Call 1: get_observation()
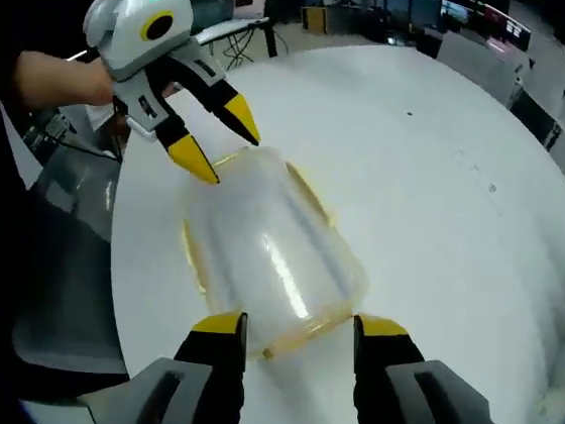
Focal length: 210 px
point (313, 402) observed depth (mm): 138
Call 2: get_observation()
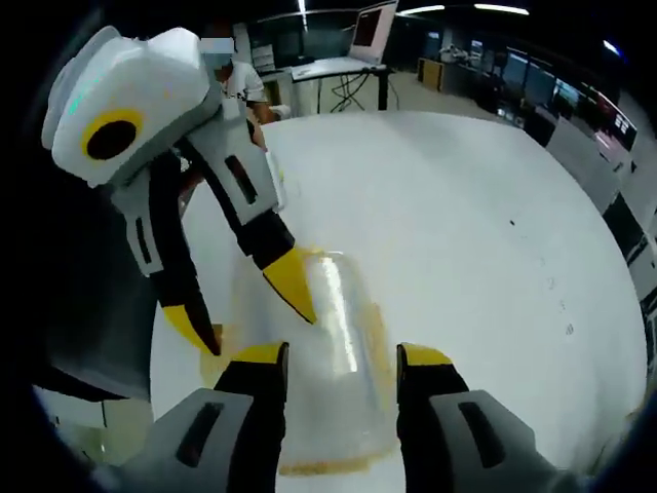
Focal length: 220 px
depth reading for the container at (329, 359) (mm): 198
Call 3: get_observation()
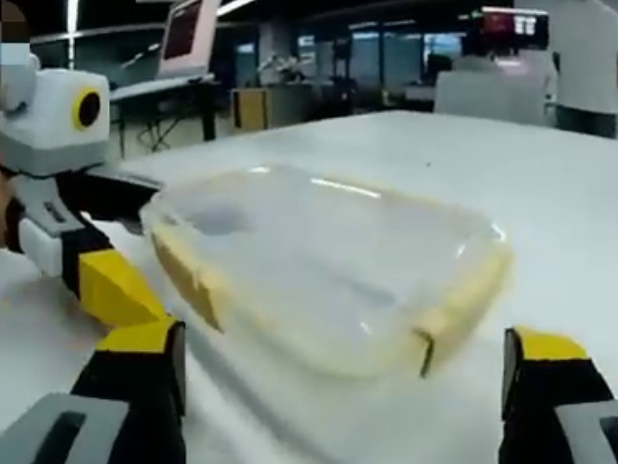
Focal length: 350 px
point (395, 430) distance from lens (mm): 130
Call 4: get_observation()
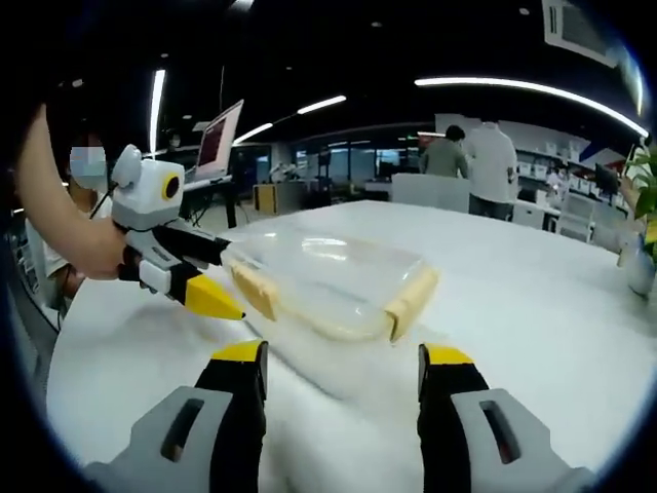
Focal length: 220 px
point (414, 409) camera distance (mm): 105
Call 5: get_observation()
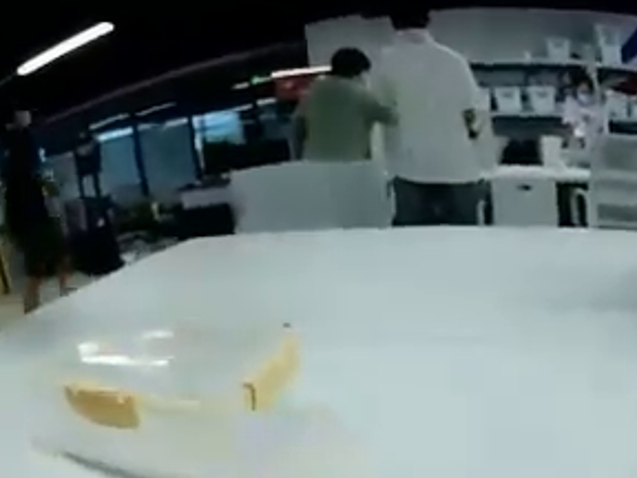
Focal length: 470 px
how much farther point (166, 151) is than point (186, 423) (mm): 5078
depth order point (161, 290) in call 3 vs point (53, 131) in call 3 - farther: point (161, 290) in call 3
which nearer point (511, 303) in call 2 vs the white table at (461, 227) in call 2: point (511, 303) in call 2
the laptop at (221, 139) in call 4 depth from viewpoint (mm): 567
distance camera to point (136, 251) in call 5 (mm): 4966
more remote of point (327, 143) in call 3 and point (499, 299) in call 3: point (327, 143) in call 3
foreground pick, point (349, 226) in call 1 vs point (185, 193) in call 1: point (349, 226) in call 1
